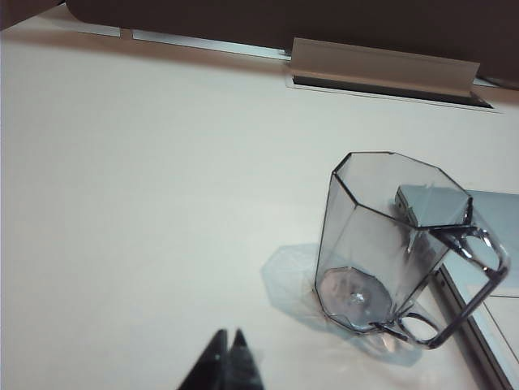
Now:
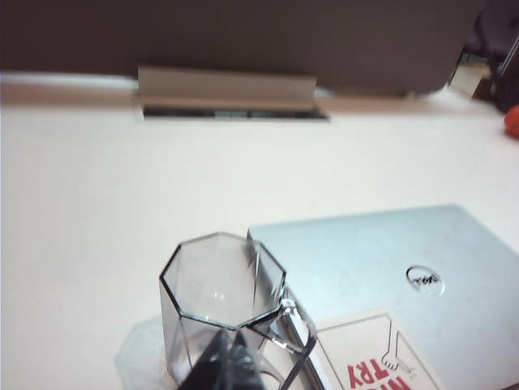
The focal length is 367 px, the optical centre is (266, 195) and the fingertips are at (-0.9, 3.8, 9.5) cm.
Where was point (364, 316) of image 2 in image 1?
out of view
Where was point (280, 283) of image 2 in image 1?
[465, 207]
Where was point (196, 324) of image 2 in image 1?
[373, 216]
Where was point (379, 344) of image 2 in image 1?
out of view
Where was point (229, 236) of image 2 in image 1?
[402, 157]
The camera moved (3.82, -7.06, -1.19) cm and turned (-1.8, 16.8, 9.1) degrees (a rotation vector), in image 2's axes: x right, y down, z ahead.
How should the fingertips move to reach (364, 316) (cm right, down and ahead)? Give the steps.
In image 1: out of view, so can't triangulate
Estimated depth ≈ 33.4 cm
Right of the camera = (x − centre x) × depth ÷ focal length = (364 − 266) × 33.4 ÷ 367 = 8.9 cm
Down from the camera = (y − centre y) × depth ÷ focal length = (316 − 195) × 33.4 ÷ 367 = 11.0 cm
Offset = (right, down, depth) − fingertips = (8.9, 11.0, 33.4) − (-0.9, 3.8, 9.5) = (9.8, 7.2, 23.9) cm
If I closed now, would that point be between the fingertips? no
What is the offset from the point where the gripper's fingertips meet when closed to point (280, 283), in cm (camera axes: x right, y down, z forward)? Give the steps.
In image 1: (465, 207)
Lens distortion: small
With the camera's turn undone = (465, 207) rotated by (1.8, -16.8, -9.1) degrees = (341, 174)
Parallax in y = 174 − 283 = -109 px
Pixels from centre = 174 − 195 = -21 px
Depth = (focal length × move down − pixels from centre × move ahead) ÷ parallax = (367 × (-7.06) − (-21) × (-1.19)) ÷ (-109) = (-2591.02 − 24.99) ÷ (-109) = -2616.01 ÷ (-109) = 24.0 cm
Right of the camera = (x − centre x) × depth ÷ focal length = (280 − 266) × 24.0 ÷ 367 = 0.9 cm
Down from the camera = (y − centre y) × depth ÷ focal length = (283 − 195) × 24.0 ÷ 367 = 5.8 cm
Offset = (right, down, depth) − fingertips = (0.9, 5.8, 24.0) − (-0.9, 3.8, 9.5) = (1.8, 2.0, 14.5) cm
If I closed now, would that point be between the fingertips? no
